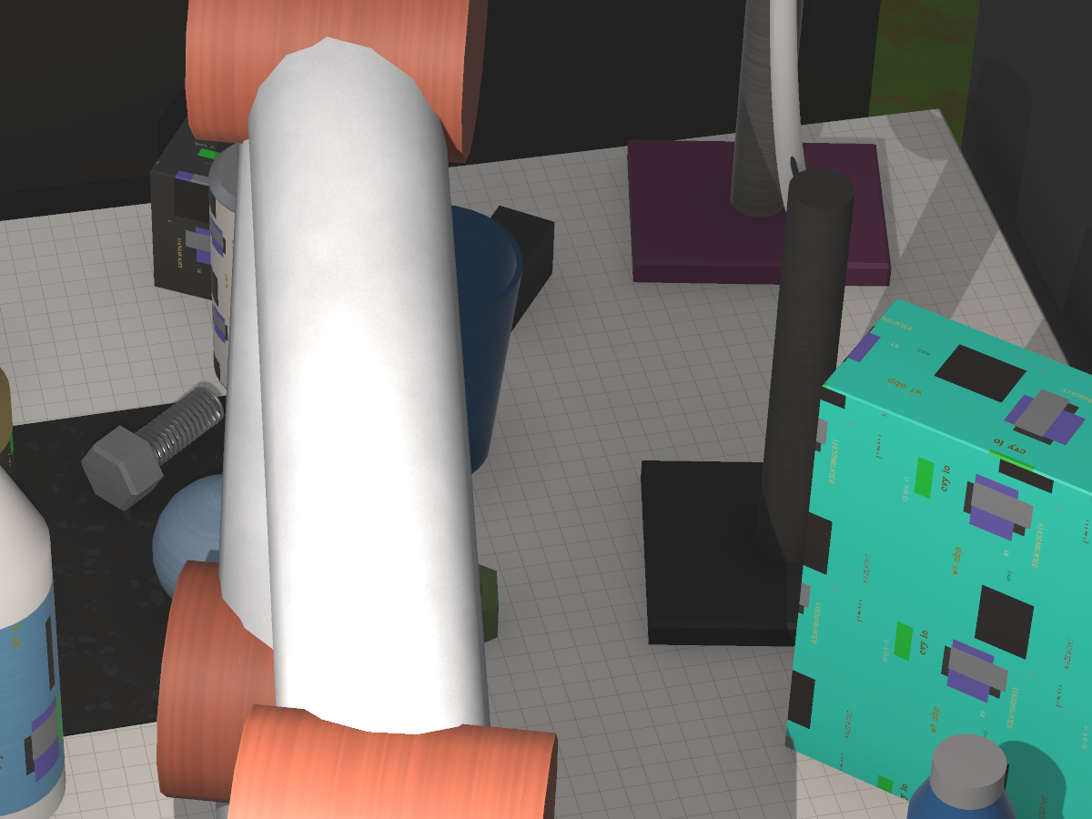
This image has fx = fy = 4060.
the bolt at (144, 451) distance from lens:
187 centimetres
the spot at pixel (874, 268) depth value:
202 centimetres
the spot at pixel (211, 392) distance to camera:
191 centimetres
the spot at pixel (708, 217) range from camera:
204 centimetres
